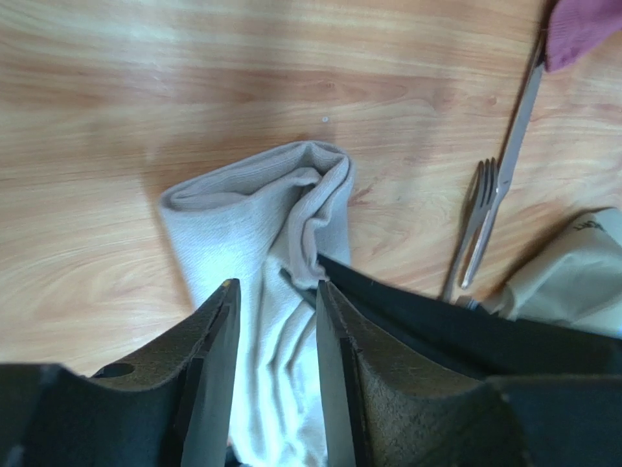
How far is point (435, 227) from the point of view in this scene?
12.56 inches

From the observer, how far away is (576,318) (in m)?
0.454

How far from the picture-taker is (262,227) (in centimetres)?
18.0

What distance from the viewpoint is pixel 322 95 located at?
19.6 centimetres

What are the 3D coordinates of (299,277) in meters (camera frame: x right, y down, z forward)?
(-0.005, 0.019, 0.176)

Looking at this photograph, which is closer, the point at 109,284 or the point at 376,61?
the point at 109,284

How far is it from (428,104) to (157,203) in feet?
0.521

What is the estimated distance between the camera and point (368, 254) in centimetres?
28.7

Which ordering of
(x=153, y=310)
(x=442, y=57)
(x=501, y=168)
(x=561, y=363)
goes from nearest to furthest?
1. (x=561, y=363)
2. (x=153, y=310)
3. (x=442, y=57)
4. (x=501, y=168)

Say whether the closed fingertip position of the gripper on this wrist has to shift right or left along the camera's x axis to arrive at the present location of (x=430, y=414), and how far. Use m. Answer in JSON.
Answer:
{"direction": "right", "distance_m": 0.022}

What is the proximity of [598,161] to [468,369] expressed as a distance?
37.5 cm

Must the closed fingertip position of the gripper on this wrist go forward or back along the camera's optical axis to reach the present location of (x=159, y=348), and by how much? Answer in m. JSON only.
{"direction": "back", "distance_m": 0.066}

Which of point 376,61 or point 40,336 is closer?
point 40,336

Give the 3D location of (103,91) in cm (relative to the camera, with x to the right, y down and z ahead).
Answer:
(-7.2, -4.9, 14.0)

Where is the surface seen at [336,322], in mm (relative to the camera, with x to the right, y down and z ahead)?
(6, 22, 104)

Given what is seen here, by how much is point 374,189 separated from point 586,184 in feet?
1.007

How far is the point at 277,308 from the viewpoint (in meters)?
0.203

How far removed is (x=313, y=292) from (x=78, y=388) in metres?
0.155

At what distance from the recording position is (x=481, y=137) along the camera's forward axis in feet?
0.953

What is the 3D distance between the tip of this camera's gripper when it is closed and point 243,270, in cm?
4.4

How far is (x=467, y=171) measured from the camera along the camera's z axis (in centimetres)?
30.3

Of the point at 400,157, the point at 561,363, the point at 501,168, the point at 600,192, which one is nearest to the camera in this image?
the point at 561,363

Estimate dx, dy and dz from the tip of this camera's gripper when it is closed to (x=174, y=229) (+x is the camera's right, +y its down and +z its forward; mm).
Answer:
(-44, -22, 20)

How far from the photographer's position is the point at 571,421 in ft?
0.106

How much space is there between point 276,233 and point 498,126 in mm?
193

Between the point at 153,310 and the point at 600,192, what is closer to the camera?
the point at 153,310

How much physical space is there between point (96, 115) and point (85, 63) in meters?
0.018
